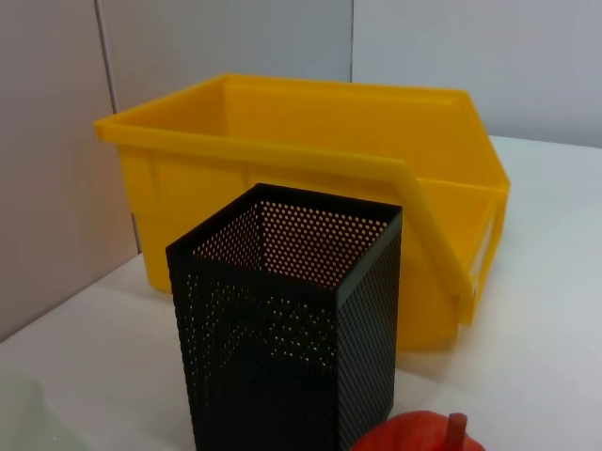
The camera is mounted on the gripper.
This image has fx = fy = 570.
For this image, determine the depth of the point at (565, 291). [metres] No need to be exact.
Approximately 0.38 m.
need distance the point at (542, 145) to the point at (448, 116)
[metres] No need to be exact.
Approximately 0.31 m.
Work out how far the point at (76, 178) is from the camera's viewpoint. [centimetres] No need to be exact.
Approximately 37 cm.
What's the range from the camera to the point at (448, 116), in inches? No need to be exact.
Approximately 15 in.
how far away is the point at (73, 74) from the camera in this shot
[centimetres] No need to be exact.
Approximately 36 cm.
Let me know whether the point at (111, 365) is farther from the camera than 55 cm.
No.
